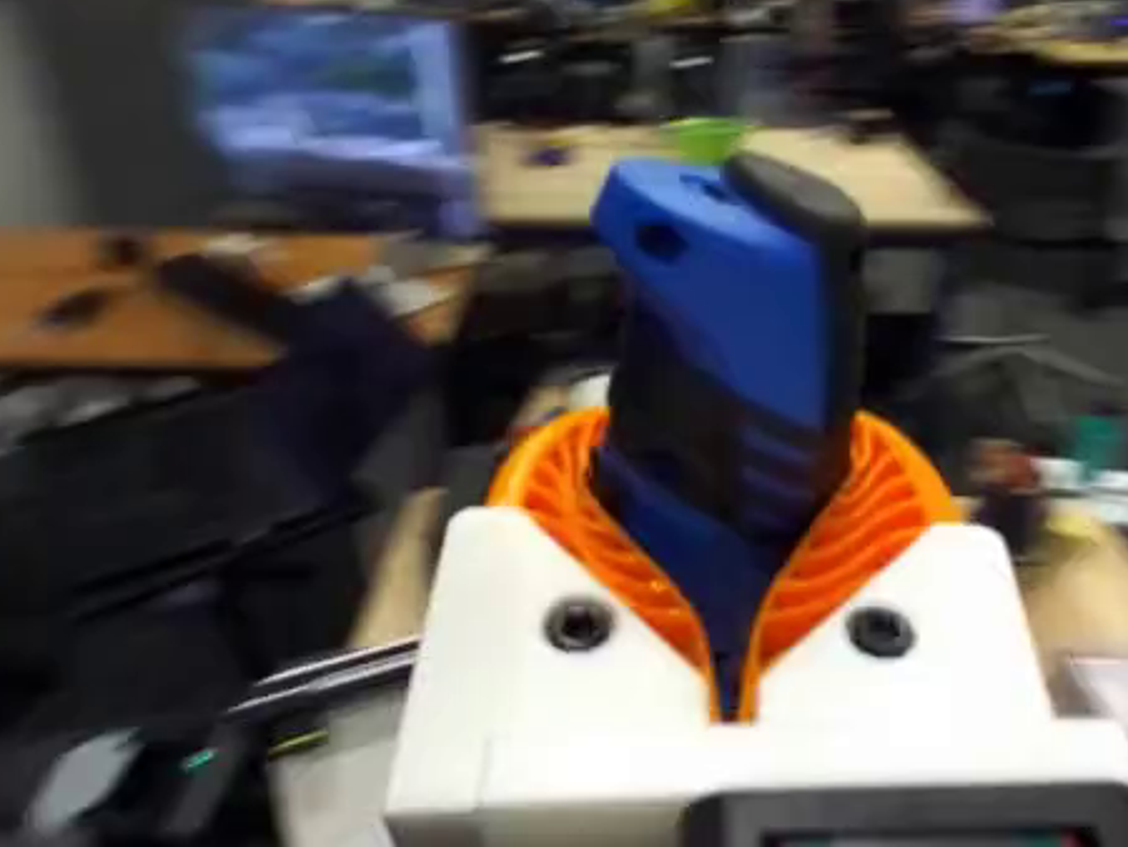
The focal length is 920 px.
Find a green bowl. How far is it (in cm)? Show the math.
Position in the image: (708, 136)
Opposite edges: (673, 141), (740, 141)
Apparent size = 740 − 673 = 67 px
Physical size ≈ 19.4 cm
Distance = focal length × physical size ÷ apparent size = 920 × 19.4 ÷ 67 = 266.4 cm
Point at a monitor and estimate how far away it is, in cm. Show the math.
Position in the image: (329, 98)
Opposite edges: (332, 11), (332, 204)
Apparent size = 204 − 11 = 193 px
Physical size ≈ 31.4 cm
Distance = focal length × physical size ÷ apparent size = 920 × 31.4 ÷ 193 = 149.7 cm
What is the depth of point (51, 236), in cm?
181.7
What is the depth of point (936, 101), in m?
5.754
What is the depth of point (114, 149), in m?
2.826
